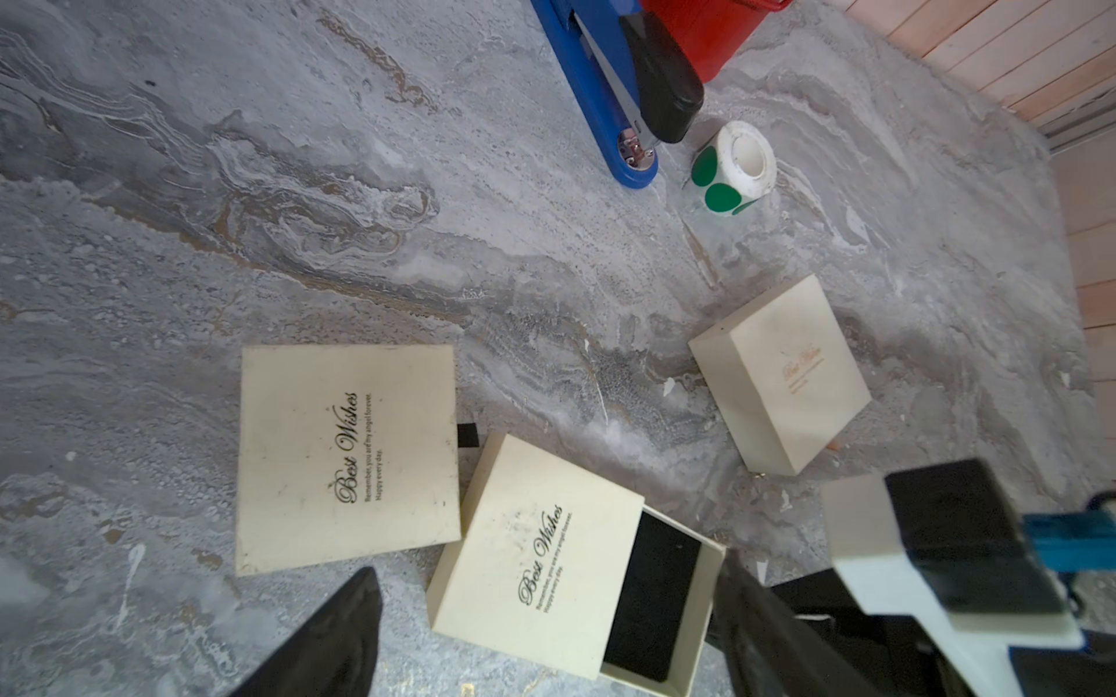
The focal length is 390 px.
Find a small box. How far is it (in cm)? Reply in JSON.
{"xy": [776, 364], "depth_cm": 23.9}
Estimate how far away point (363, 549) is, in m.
0.149
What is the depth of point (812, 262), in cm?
31.8
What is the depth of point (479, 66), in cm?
24.1
